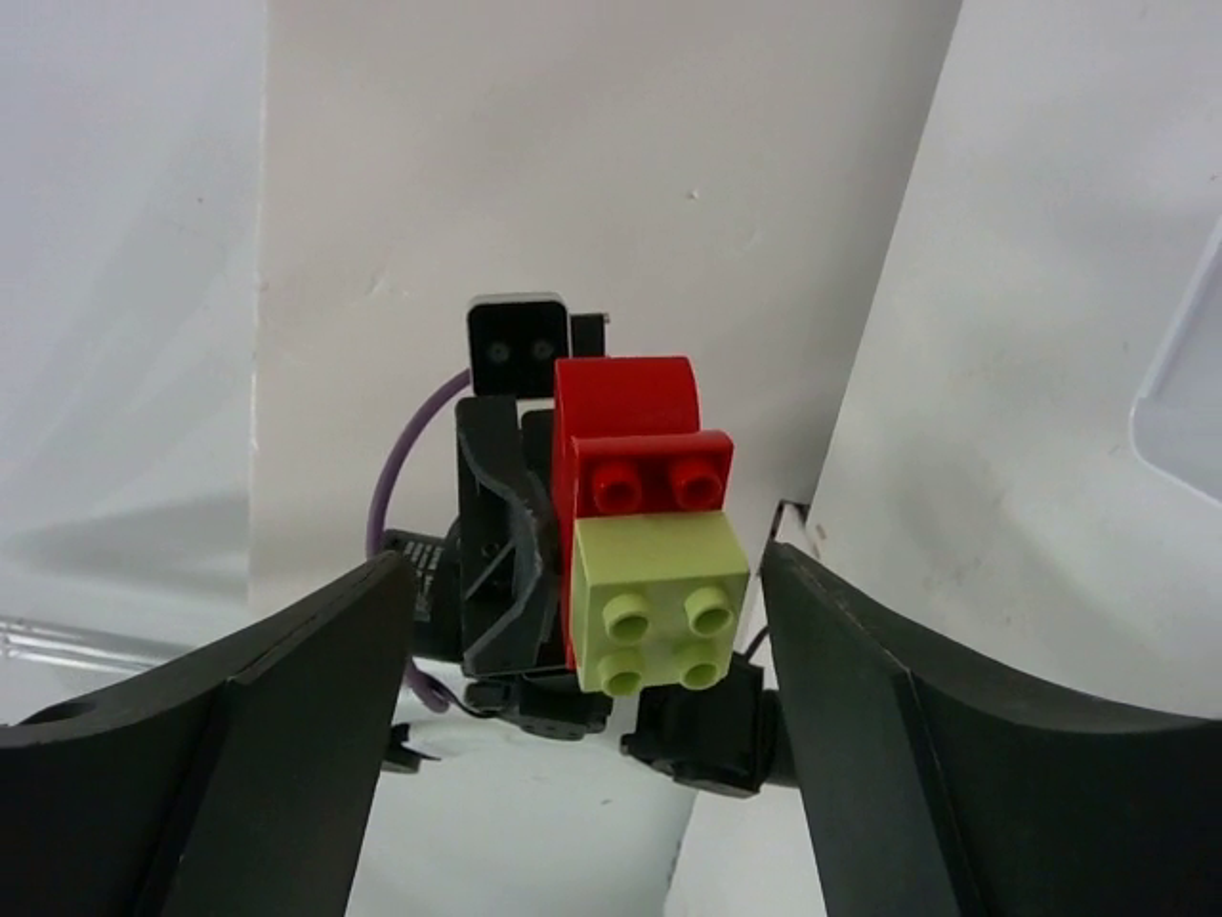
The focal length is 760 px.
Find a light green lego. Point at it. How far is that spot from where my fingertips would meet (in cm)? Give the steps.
Where the fingertips would meet: pixel (588, 561), depth ≈ 14.9 cm
Light green lego: pixel (659, 581), depth ≈ 13.4 cm
Ahead = object depth - fingertip depth = 13.4 - 14.9 = -1.5 cm
Right of the fingertips ≈ 1.3 cm
Down from the fingertips ≈ 0.2 cm
Straight-line distance = sqrt(ahead^2 + right^2 + down^2) = sqrt((-1.5)^2 + 1.3^2 + 0.2^2) = 2.0 cm
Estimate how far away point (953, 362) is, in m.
0.473
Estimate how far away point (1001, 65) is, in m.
0.477
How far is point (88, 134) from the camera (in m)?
0.689
